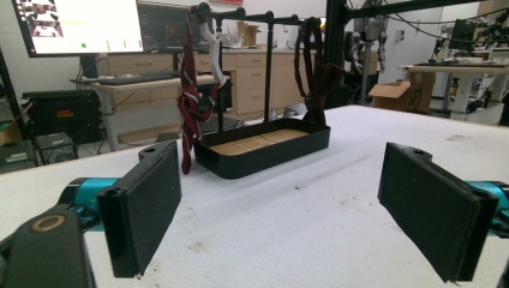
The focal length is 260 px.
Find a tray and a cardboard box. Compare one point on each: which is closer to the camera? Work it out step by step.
Tray: at (227, 147), depth ~ 38.8 cm
Cardboard box: at (403, 95), depth ~ 209.3 cm
Depths: 38.8 < 209.3
Answer: tray
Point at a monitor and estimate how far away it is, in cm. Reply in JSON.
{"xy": [70, 27], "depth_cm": 134.2}
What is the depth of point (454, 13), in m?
2.89
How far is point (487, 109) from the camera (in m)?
2.20
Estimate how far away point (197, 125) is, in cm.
28.1
